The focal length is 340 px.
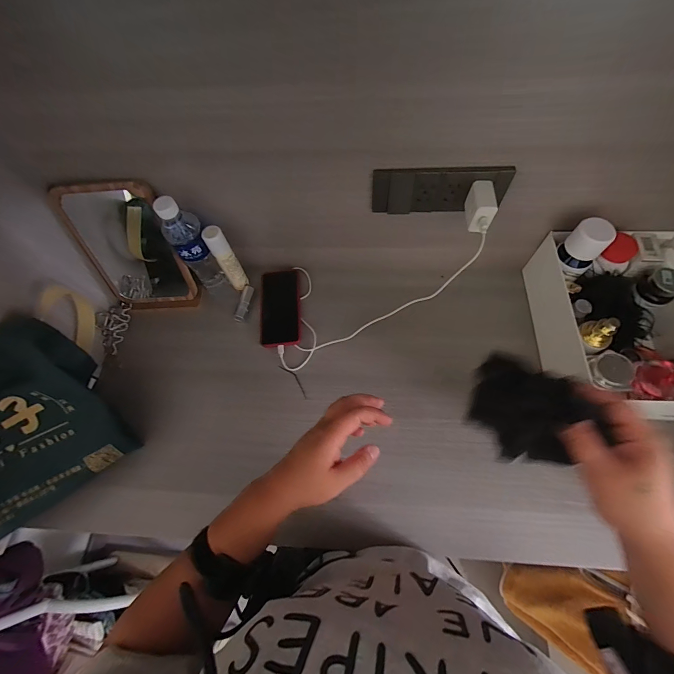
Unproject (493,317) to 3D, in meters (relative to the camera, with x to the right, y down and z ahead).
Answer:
(0.268, -0.034, 0.579)

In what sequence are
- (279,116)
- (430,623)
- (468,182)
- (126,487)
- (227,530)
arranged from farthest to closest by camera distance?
(279,116), (126,487), (468,182), (227,530), (430,623)

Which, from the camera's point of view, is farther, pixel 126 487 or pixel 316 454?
pixel 126 487

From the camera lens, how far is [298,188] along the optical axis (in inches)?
26.07

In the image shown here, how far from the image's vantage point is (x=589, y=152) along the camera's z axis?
1.627ft

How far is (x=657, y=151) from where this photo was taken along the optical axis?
0.464m

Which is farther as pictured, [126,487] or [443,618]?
[126,487]

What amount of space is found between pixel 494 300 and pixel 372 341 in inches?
8.61

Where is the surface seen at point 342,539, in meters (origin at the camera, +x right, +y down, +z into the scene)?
(0.009, 0.308, 0.511)

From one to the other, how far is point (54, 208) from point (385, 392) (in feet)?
1.953

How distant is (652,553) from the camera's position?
271mm

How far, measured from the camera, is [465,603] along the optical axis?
0.276 metres

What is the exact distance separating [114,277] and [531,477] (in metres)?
0.805

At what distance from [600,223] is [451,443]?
1.310 ft

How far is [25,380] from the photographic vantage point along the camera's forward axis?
47.1cm

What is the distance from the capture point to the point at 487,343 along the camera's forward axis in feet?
1.904

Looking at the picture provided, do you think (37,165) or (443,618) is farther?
(37,165)

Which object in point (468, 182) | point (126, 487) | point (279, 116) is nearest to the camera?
point (468, 182)

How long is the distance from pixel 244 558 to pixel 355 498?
0.229 meters

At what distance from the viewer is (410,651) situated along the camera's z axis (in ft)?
0.708

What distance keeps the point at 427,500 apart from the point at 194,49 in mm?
762

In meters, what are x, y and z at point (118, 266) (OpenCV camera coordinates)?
(-0.427, -0.139, 0.657)

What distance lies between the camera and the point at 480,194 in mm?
478
